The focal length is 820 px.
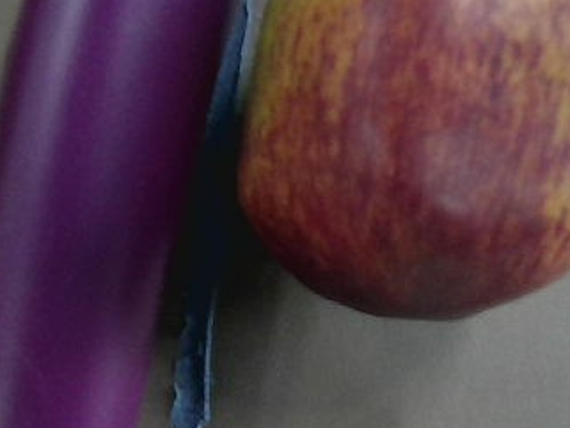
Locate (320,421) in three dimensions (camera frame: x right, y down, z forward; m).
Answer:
(0.008, 0.049, 0.190)

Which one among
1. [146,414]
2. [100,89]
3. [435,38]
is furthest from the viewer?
[146,414]

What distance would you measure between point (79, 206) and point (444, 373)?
0.310ft

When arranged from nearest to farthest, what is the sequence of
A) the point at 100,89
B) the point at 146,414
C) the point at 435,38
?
the point at 435,38
the point at 100,89
the point at 146,414

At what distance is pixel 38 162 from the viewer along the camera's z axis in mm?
164

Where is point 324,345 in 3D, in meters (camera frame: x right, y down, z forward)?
(0.009, 0.031, 0.192)

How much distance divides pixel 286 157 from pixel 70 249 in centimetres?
5.2

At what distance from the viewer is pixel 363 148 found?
0.131 metres

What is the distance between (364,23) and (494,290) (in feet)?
0.163

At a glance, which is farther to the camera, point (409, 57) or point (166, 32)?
point (166, 32)

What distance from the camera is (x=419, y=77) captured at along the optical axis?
128 mm

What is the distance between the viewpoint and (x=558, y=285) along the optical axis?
0.203 m

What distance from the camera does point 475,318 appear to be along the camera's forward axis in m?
0.199

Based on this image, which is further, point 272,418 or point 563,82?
point 272,418

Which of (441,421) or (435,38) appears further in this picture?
(441,421)

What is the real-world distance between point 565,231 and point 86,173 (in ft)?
0.296

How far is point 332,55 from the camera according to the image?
132 millimetres

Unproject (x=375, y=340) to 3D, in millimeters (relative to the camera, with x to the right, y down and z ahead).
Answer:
(21, 30, 194)

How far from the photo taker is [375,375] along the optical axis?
7.61 inches

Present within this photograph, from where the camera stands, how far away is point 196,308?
18.8cm

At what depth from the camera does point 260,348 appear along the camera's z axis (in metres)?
0.190

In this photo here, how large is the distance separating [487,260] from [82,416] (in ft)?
0.284
